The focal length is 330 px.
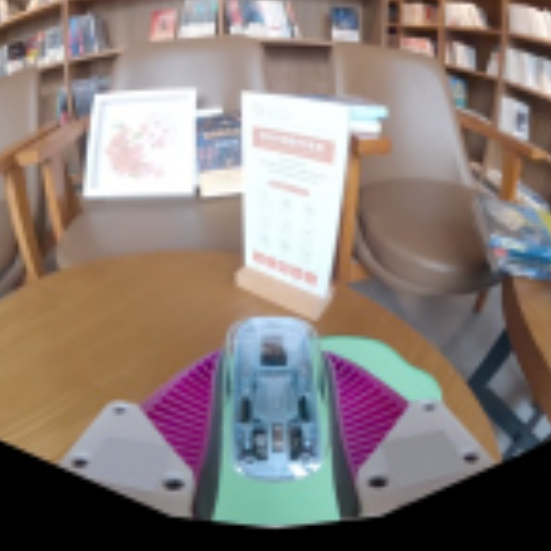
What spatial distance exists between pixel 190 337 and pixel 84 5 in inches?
81.83

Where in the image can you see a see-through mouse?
(266,394)

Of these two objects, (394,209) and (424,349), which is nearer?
(424,349)

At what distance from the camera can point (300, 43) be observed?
144.5 centimetres

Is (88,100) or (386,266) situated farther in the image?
(88,100)

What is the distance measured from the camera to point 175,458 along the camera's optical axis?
79 mm

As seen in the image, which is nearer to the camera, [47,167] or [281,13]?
[47,167]

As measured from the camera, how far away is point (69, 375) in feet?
0.883

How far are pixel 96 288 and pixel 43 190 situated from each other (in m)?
0.638

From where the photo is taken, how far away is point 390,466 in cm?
7.3

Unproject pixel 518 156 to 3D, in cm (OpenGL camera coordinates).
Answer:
(74.8, 33.0, -75.2)

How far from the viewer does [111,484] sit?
0.207ft

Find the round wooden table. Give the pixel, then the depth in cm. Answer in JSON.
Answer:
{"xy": [81, 337], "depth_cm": 30.8}

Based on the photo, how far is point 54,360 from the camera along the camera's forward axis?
27.8 cm

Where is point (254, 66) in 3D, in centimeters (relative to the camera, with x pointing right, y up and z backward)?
(-5.8, 56.9, -77.4)

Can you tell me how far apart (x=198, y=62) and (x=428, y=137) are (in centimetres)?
74.3

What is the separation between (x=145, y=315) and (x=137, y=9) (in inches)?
76.86

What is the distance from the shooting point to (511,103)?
160.0 centimetres

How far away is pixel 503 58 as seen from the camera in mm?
1441
